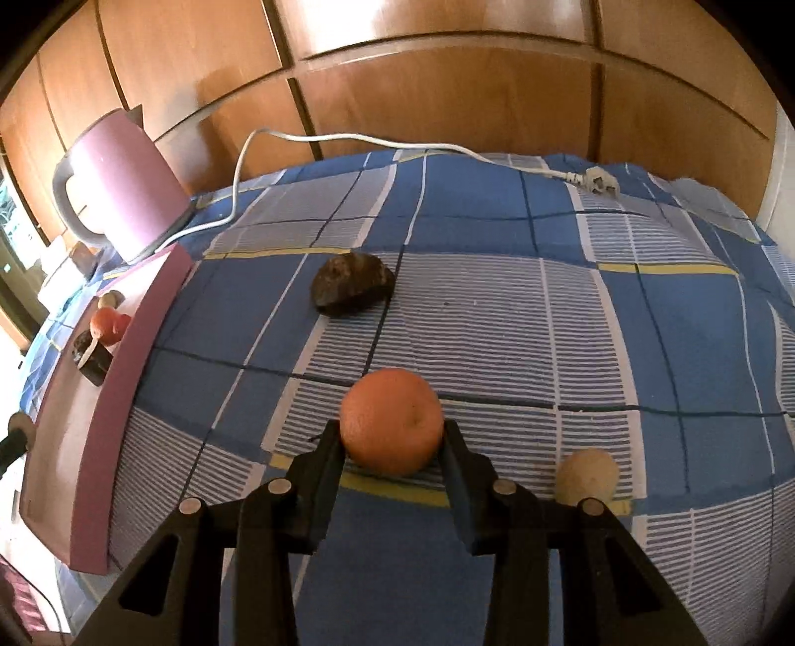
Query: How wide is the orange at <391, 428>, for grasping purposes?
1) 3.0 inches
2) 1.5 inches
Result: 2)
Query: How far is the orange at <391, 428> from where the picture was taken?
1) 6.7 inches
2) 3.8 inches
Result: 2)
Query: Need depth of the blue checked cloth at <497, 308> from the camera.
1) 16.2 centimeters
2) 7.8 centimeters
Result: 1)
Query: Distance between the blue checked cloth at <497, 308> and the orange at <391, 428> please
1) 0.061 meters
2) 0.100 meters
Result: 2)
